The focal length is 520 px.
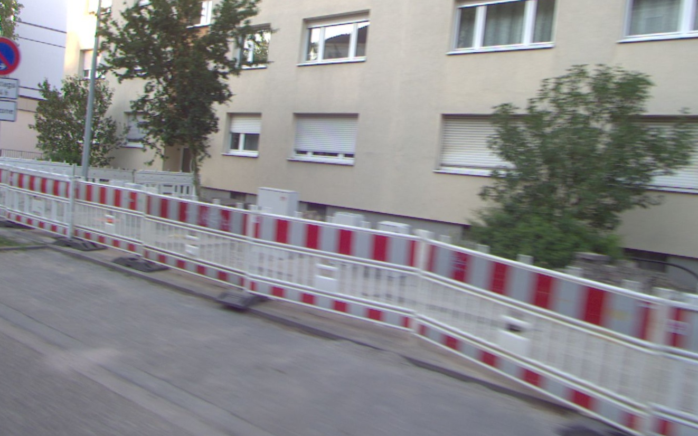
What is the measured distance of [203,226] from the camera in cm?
652

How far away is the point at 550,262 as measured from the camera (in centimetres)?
786

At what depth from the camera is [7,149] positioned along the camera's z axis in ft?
105

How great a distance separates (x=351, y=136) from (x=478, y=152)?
148 inches

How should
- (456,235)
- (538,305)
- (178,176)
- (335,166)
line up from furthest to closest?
(178,176)
(335,166)
(456,235)
(538,305)

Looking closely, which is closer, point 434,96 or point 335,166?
point 434,96

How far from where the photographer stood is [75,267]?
24.4 feet

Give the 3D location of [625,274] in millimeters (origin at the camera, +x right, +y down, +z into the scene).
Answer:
(4147, 805, 7882)

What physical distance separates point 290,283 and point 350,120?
834 cm

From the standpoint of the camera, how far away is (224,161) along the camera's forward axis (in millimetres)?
17411

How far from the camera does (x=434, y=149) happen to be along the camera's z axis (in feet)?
42.0

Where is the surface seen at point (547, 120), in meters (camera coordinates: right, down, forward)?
(3.64, -1.72, 9.52)

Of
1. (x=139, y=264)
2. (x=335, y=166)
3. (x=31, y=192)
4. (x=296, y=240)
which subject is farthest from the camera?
(x=335, y=166)

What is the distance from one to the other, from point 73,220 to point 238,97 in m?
9.43

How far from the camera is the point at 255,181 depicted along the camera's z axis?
54.2 feet

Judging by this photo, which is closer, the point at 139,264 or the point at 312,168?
the point at 139,264

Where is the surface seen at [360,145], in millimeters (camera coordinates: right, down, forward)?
(307, -1882, 14091)

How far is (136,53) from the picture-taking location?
41.7 feet

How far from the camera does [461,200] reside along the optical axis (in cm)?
1238

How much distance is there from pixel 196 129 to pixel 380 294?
805cm

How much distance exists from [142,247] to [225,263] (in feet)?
6.78

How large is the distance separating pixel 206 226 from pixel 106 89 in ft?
60.9
